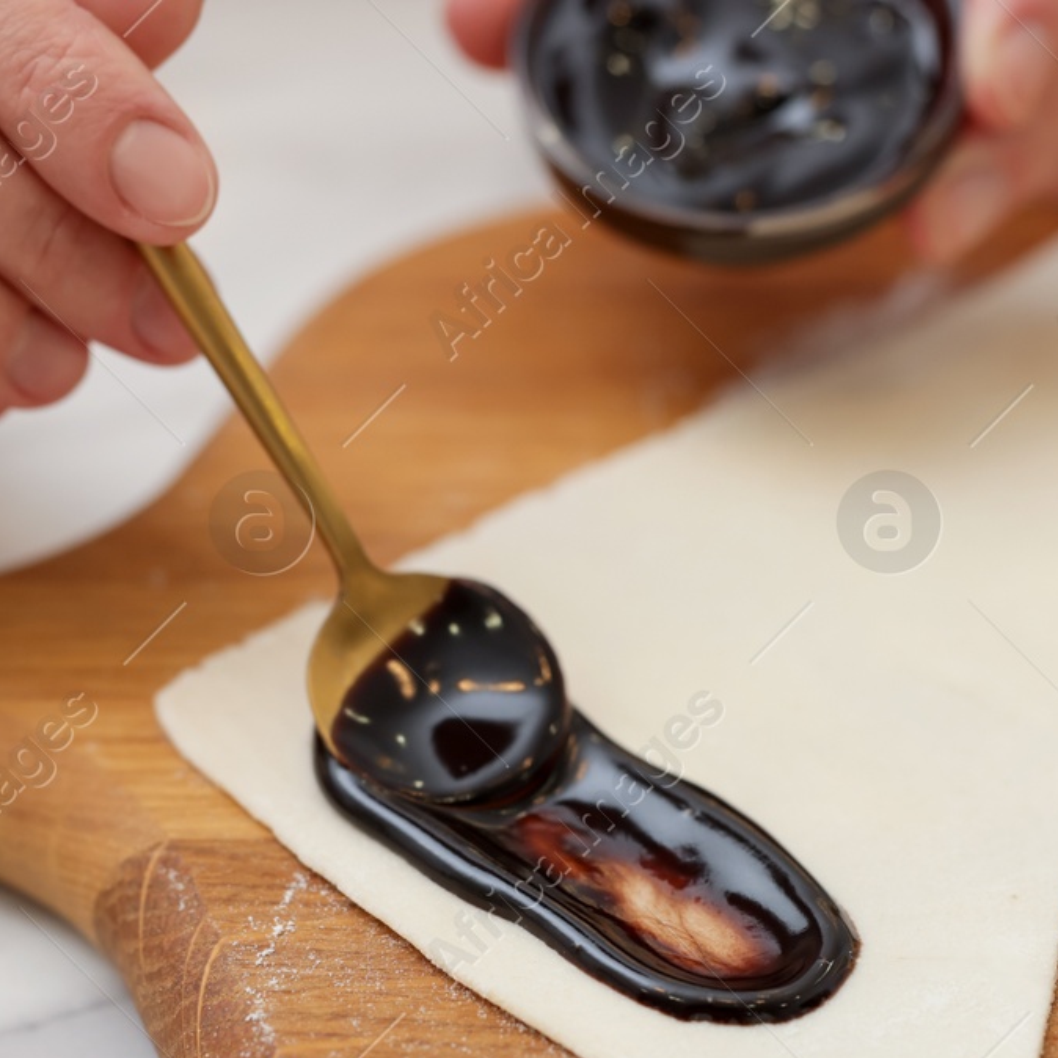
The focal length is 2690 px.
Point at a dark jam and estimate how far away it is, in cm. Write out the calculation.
Position in the image: (572, 824)
Edges: (361, 674), (823, 1000)
Size in pixels = sqrt((823 - 361)^2 + (1000 - 674)^2) = 565 px
Actual size: about 6.2 cm
Distance from the camera = focal length * actual size / size in pixels = 2690 * 6.2 / 565 = 29.5 cm
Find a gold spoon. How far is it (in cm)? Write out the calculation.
Position in the image: (386, 627)
Edges: (149, 244), (507, 791)
Size in pixels = sqrt((507 - 149)^2 + (791 - 244)^2) = 654 px
Actual size: about 7.5 cm
Distance from the camera = focal length * actual size / size in pixels = 2690 * 7.5 / 654 = 30.8 cm
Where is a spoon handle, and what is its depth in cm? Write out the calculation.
Position in the image: (258, 401)
Edges: (160, 244), (371, 583)
Size in pixels = sqrt((371 - 160)^2 + (583 - 244)^2) = 399 px
Actual size: about 4.5 cm
Distance from the camera = focal length * actual size / size in pixels = 2690 * 4.5 / 399 = 30.3 cm
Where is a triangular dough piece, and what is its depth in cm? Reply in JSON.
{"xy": [853, 716], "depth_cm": 31.8}
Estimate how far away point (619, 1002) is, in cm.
28.4
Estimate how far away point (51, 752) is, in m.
0.315
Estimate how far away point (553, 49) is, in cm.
37.5
